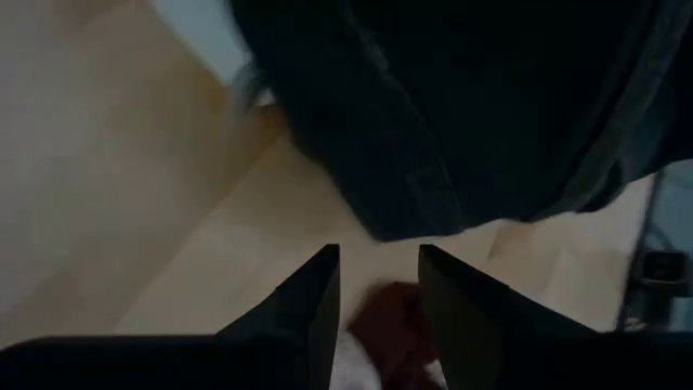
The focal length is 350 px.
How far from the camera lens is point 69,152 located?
204mm

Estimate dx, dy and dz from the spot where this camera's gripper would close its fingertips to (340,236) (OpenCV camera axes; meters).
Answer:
(-0.017, 0.011, 0.163)

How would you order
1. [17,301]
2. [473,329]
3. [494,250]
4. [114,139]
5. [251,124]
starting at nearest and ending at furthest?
[473,329] → [17,301] → [114,139] → [251,124] → [494,250]

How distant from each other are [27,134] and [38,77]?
0.035 m

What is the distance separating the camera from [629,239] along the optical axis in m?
0.450

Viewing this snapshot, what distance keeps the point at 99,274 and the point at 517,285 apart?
34.9cm

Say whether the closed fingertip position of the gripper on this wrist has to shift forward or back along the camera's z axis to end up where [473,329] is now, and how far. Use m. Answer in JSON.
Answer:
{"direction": "back", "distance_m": 0.040}

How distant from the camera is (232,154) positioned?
0.244 meters

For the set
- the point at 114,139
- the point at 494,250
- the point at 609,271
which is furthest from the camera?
the point at 609,271

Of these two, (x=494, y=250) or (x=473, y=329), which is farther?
(x=494, y=250)

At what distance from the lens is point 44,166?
198 mm

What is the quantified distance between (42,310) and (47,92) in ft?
0.408

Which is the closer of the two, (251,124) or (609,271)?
(251,124)

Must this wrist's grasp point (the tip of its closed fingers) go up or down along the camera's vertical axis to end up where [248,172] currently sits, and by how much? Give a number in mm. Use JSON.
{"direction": "up", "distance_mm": 37}

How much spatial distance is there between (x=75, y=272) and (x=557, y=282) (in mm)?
423

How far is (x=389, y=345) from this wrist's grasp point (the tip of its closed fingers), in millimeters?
158

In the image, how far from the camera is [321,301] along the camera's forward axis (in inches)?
2.74

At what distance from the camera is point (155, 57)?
0.232 m

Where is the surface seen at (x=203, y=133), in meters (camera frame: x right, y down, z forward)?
(-0.100, -0.044, 0.239)

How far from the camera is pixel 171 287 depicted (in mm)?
218

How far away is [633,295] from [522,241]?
18.3 cm

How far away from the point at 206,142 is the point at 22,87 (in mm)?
102

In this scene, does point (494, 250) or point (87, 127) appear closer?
point (87, 127)

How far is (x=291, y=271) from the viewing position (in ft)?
0.828

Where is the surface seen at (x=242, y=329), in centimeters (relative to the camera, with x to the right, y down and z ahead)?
(-1.8, 2.2, 5.8)

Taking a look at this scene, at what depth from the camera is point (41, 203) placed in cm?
19.5

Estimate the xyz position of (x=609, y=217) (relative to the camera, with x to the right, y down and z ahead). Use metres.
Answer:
(0.327, 0.024, 0.436)
